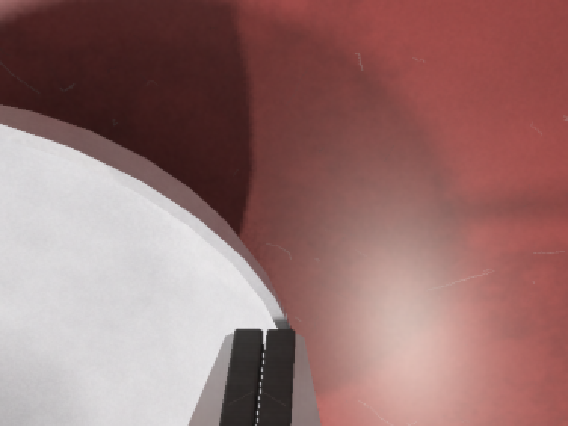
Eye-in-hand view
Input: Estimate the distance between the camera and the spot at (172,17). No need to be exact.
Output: 13 centimeters
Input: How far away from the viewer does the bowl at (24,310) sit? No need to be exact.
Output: 20 centimeters
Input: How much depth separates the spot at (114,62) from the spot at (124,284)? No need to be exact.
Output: 5 centimeters
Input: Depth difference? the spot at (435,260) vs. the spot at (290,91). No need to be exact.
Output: 4 centimeters
